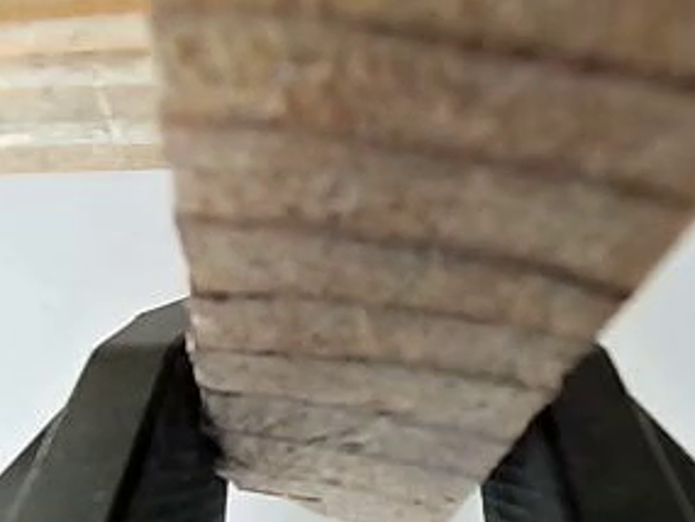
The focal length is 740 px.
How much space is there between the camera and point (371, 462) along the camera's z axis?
0.074 m

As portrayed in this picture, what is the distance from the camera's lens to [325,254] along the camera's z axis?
0.179 feet

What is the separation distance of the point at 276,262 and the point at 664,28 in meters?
0.030

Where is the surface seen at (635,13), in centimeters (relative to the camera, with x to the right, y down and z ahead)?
(1.5, -1.3, 3.8)

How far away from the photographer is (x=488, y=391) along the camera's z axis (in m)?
0.063

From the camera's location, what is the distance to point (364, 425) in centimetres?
6.9

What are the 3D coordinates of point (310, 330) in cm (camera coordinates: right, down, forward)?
(-0.3, 0.6, 6.0)

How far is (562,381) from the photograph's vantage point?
2.45 inches

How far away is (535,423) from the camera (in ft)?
0.223

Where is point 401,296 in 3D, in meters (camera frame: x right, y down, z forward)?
(0.004, 0.003, 0.056)

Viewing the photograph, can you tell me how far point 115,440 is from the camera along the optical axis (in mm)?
62

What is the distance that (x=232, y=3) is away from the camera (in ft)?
0.131

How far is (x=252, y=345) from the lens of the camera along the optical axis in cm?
6.2
